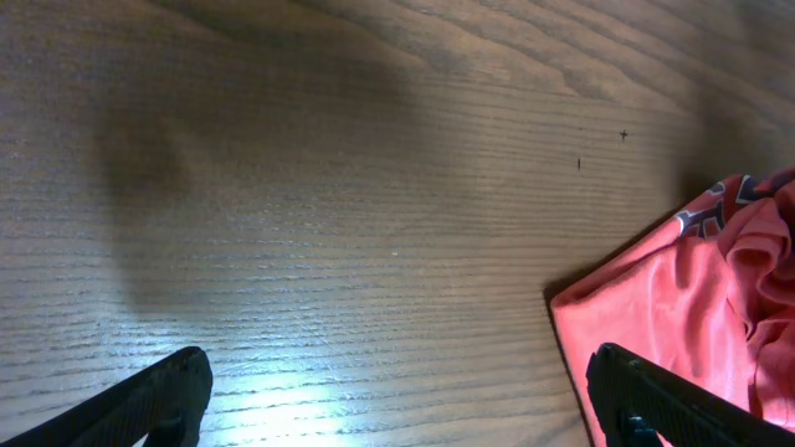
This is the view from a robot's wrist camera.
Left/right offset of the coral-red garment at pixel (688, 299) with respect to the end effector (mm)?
Around 177 millimetres right.
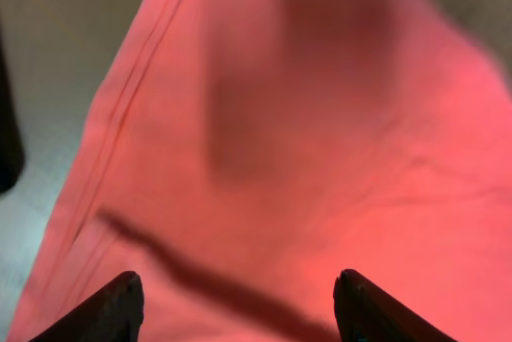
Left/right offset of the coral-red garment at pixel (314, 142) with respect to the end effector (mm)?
Around 48 millimetres right.
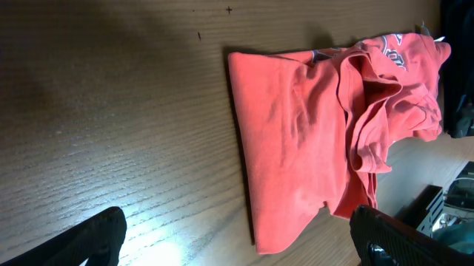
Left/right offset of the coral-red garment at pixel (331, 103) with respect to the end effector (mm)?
Around 92 millimetres right.
